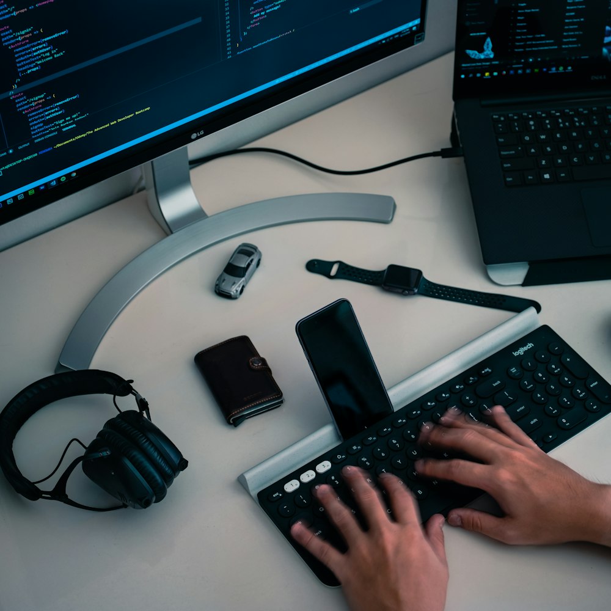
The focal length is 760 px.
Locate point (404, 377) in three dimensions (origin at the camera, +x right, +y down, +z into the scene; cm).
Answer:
(11, 8, 86)

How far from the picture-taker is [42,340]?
35.3 inches

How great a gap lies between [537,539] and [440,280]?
0.35 metres

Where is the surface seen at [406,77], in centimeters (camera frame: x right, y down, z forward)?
(16, -36, 121)

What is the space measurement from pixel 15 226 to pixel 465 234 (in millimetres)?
584

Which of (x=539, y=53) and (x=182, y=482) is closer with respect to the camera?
(x=182, y=482)

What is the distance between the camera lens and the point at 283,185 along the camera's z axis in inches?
41.9

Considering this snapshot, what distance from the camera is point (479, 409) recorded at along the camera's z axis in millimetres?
818

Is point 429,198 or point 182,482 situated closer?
point 182,482

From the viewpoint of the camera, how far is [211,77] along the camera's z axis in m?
0.83

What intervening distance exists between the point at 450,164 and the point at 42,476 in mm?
673

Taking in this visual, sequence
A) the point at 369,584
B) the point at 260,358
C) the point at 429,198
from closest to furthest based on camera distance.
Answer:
the point at 369,584 → the point at 260,358 → the point at 429,198

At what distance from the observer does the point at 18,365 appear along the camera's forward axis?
87 centimetres

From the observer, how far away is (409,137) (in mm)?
1116

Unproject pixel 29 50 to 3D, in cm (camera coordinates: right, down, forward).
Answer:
(-25, -23, 68)

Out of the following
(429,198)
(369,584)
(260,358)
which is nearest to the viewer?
(369,584)

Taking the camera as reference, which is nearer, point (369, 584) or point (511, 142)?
point (369, 584)

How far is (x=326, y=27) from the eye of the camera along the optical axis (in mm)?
876

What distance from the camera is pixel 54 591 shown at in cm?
71

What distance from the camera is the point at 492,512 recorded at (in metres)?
0.75

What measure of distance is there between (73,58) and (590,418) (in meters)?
0.64

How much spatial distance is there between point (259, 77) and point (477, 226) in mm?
325

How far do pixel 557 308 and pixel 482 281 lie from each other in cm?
10
